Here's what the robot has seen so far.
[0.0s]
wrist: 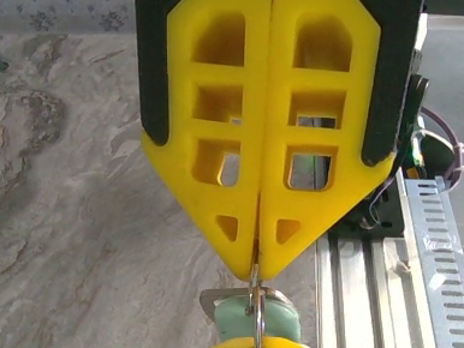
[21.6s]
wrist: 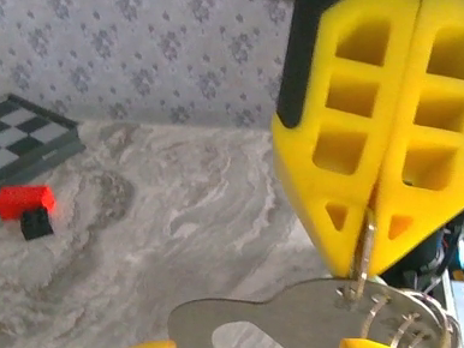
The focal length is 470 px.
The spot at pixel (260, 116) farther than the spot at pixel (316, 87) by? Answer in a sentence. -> Relative to the camera, the spot at pixel (260, 116) is deeper than the spot at pixel (316, 87) by 27.7 inches.
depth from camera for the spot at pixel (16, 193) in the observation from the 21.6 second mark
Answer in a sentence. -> The estimated depth of the spot at pixel (16, 193) in the observation from the 21.6 second mark from the camera is 22.9 inches.
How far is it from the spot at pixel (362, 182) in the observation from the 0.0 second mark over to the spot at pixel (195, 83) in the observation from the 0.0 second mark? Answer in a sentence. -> The spot at pixel (195, 83) in the observation from the 0.0 second mark lies at a distance from the spot at pixel (362, 182) in the observation from the 0.0 second mark of about 1.5 inches.
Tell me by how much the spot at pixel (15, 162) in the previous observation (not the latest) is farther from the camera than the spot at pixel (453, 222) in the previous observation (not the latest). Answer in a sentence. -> How much farther the spot at pixel (15, 162) in the previous observation (not the latest) is than the spot at pixel (453, 222) in the previous observation (not the latest) from the camera: 3.3 inches.
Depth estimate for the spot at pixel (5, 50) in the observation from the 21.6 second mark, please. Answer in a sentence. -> The camera is separated from the spot at pixel (5, 50) in the observation from the 21.6 second mark by 33.0 inches.
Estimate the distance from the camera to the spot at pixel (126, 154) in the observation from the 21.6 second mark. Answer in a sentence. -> From the look of it, the spot at pixel (126, 154) in the observation from the 21.6 second mark is 27.3 inches from the camera.
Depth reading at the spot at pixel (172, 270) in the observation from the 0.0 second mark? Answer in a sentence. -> From where the picture was taken, the spot at pixel (172, 270) in the observation from the 0.0 second mark is about 16.4 inches away.
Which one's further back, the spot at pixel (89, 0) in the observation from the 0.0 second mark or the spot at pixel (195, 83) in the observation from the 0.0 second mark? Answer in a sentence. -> Given the spot at pixel (89, 0) in the observation from the 0.0 second mark and the spot at pixel (195, 83) in the observation from the 0.0 second mark, the farther one from the lens is the spot at pixel (89, 0) in the observation from the 0.0 second mark.
